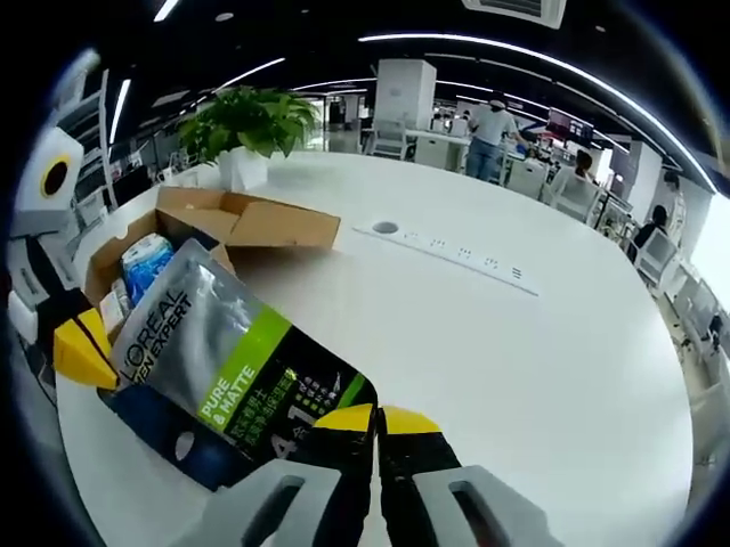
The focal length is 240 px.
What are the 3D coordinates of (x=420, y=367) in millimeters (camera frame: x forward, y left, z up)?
(191, -37, -62)

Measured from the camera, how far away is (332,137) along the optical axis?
15.527 feet

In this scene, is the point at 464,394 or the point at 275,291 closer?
the point at 464,394

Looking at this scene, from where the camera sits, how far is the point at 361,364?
0.19 meters

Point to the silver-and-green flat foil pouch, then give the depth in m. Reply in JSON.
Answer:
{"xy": [222, 370], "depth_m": 0.090}

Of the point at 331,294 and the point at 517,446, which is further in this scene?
the point at 331,294

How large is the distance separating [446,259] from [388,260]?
81 mm

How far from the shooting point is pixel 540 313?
246 mm

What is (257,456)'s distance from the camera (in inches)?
3.46

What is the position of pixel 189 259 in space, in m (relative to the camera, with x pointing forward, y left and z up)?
(0.100, 0.100, 0.018)

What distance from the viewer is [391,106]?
12.932ft

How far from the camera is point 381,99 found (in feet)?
12.84

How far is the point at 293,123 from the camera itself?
447 mm

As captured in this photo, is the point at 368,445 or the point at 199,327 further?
the point at 199,327

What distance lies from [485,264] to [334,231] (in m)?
0.21

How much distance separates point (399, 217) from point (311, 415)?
37.0 centimetres

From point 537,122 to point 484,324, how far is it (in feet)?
20.76

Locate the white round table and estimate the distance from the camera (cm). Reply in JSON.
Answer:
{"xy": [513, 342], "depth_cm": 21.3}

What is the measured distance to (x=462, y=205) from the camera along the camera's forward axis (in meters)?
0.49
